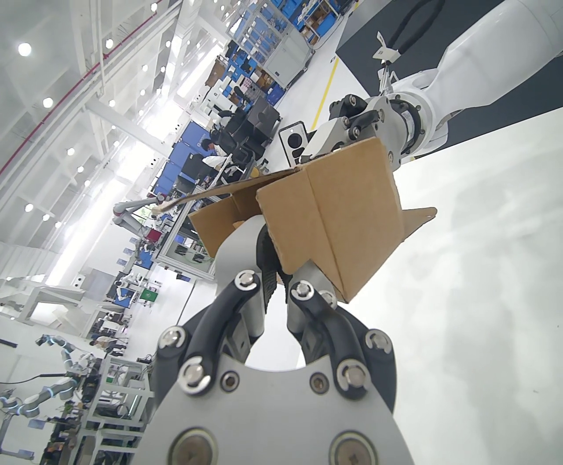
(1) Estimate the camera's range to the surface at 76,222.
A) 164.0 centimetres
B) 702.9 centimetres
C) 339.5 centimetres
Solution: B)
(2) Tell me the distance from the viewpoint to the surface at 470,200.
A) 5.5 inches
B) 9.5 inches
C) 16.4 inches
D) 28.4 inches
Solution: C)
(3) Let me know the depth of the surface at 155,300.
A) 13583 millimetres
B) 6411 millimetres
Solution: B)
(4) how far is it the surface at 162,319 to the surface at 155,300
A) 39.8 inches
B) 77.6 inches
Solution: B)
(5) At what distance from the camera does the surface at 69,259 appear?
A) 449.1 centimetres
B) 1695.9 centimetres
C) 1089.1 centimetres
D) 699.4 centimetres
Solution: D)
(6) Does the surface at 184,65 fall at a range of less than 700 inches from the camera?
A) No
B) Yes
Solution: B)
